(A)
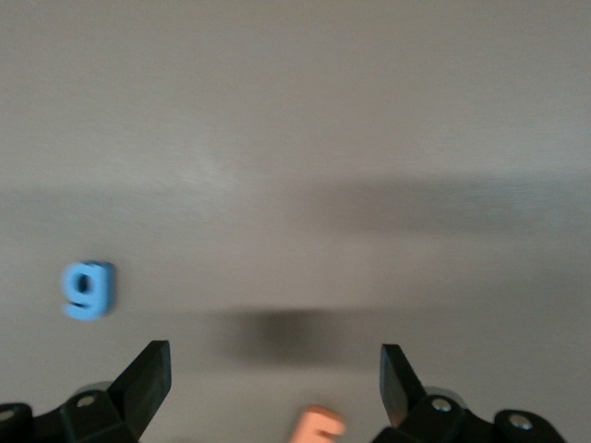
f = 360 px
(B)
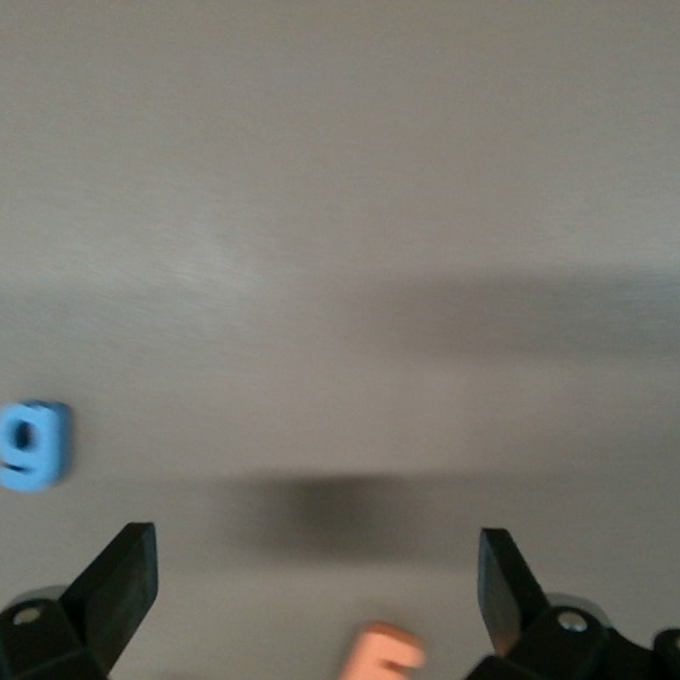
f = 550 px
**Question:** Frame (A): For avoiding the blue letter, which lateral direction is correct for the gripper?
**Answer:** right

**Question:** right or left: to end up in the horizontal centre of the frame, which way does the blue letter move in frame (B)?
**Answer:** right

